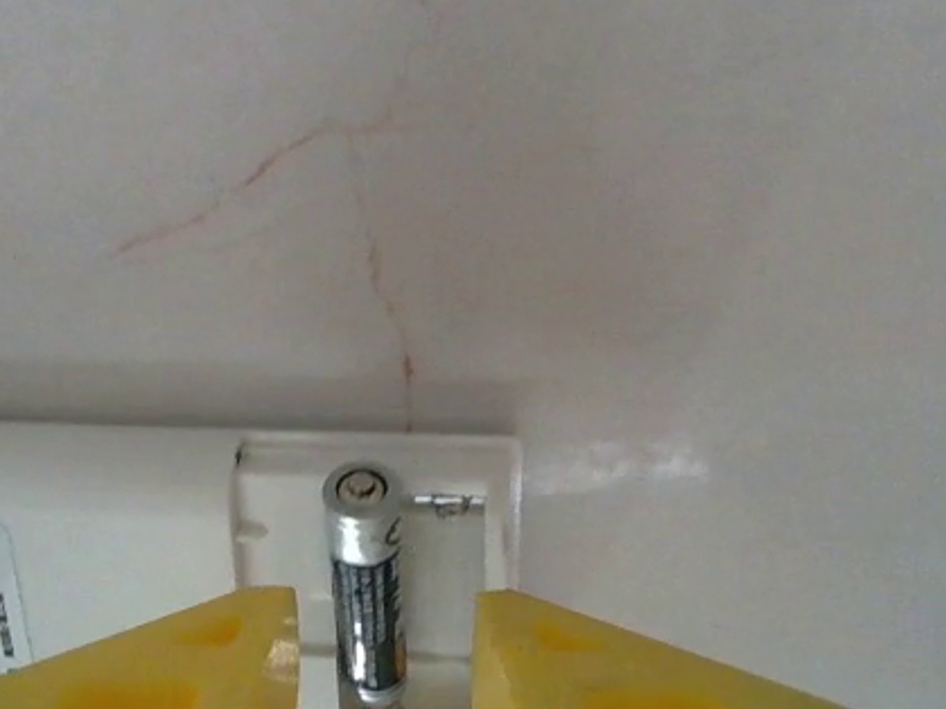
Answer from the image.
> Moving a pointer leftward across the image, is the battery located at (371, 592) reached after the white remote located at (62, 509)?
no
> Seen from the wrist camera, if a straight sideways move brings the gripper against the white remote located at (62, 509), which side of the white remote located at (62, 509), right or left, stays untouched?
left
